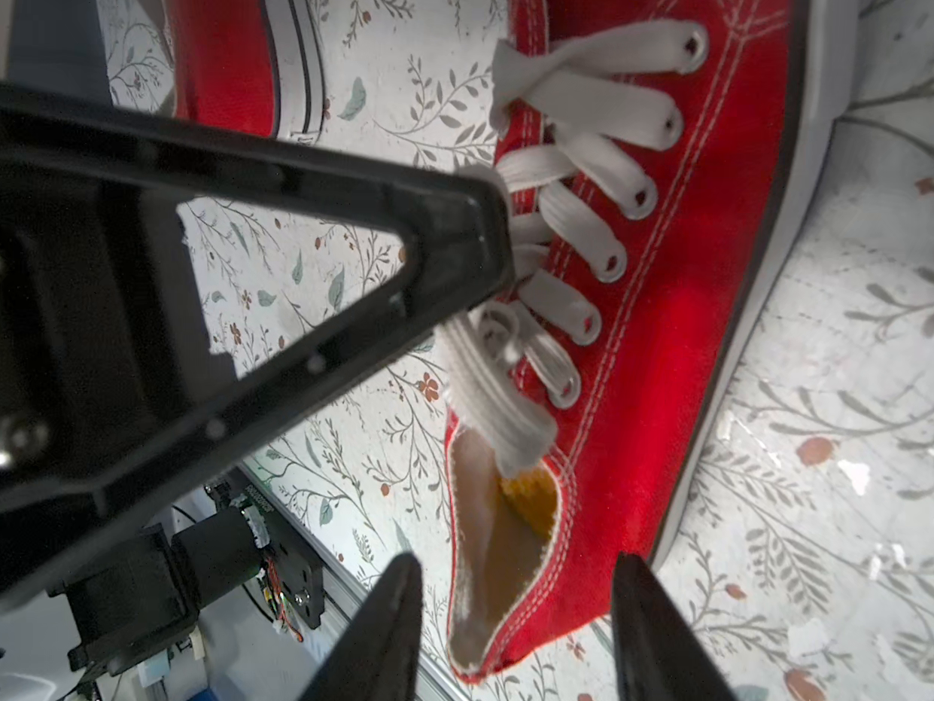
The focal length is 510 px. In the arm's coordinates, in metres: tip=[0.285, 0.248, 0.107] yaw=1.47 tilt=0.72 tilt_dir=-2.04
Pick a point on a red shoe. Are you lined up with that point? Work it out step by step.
Red shoe: pixel (657, 223)
Going straight down, the gripper lands at: (662, 452)
Offset right in the picture ≈ -0.002 m
Offset up in the picture ≈ 0.060 m
Picture right, in the arm's axes = (cos(yaw), sin(yaw)) = (cos(1.47), sin(1.47)) = (0.101, 0.995)
Picture up, in the arm's axes = (-sin(yaw), cos(yaw)) = (-0.995, 0.101)
Move = offset right * picture right + offset up * picture up = -0.002 * (0.101, 0.995) + 0.060 * (-0.995, 0.101) = (-0.060, 0.004) m
Goal = tip + move = (0.285, 0.248) + (-0.060, 0.004) = (0.225, 0.252) m
Distance to move = sqrt((-0.060)^2 + 0.004^2) = 0.060 m
Lined up (within 0.02 m)? 0.060 >= 0.02, so no
